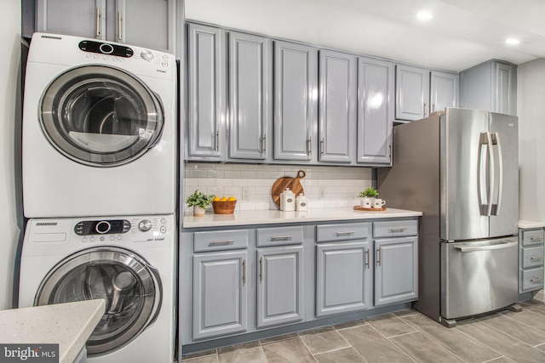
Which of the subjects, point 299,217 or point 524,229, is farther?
point 524,229

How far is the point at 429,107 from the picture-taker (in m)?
2.97

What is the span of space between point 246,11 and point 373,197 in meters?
2.12

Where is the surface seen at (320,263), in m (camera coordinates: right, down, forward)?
(0.40, 0.68, 2.17)

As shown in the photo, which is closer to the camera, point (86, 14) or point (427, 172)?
point (86, 14)

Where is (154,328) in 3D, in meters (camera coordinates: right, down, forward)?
(-0.65, 0.81, 1.44)

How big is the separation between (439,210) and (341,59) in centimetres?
169

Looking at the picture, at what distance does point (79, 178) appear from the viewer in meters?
1.38

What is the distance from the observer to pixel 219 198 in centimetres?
246

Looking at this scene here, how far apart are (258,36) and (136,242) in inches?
75.8

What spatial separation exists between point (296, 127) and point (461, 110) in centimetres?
144

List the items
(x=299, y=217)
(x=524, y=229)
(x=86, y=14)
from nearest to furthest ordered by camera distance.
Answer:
1. (x=86, y=14)
2. (x=299, y=217)
3. (x=524, y=229)

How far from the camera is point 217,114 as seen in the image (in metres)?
2.20

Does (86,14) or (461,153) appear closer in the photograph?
(86,14)

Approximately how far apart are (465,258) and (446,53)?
2063mm

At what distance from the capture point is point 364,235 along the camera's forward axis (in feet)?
7.62

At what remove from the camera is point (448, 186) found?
2264 mm

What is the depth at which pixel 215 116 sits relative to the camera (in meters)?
2.20

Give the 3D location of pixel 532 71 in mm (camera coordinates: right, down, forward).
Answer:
(2871, -1212, 2900)

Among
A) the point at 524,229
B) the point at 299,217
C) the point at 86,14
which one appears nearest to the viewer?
the point at 86,14

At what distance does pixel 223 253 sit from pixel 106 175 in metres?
0.92

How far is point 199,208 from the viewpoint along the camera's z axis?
87.4 inches

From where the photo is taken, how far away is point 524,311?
2535mm
